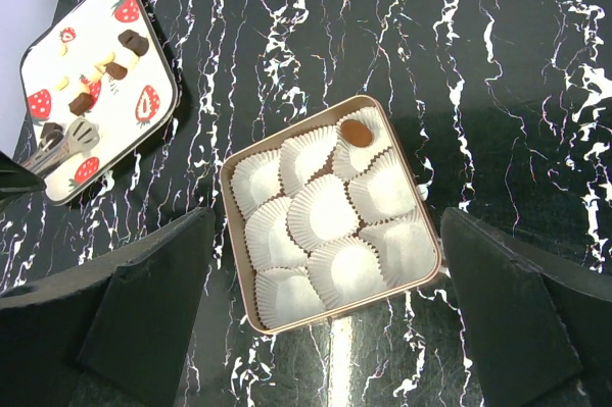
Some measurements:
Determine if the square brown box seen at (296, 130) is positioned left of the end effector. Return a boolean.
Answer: true
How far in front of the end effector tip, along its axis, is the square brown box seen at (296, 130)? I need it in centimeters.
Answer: approx. 21.6 centimeters
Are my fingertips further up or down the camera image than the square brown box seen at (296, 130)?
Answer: down
